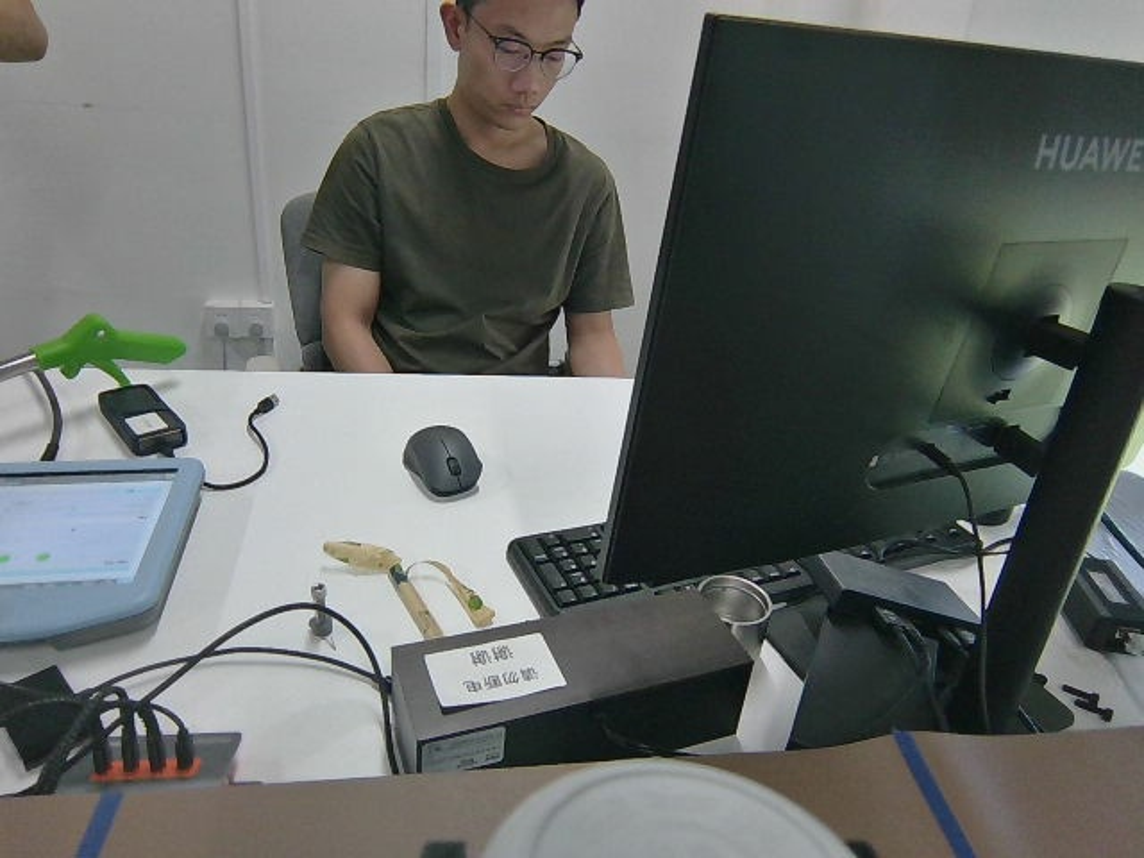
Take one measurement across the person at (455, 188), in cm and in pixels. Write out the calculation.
Physical size ≈ 46.1 cm
Opposite edges: (319, 188), (615, 188)
Size in the image = 615 − 319 = 296 px
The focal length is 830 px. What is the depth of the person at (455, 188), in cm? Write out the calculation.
Distance from the camera = focal length × physical size ÷ size in the image = 830 × 46.1 ÷ 296 = 129.3 cm
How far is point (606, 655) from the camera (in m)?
0.543
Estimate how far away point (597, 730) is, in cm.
52.2
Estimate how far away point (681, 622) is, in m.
0.579
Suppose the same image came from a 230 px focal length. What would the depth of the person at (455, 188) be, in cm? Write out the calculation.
Distance from the camera = focal length × physical size ÷ size in the image = 230 × 46.1 ÷ 296 = 35.8 cm
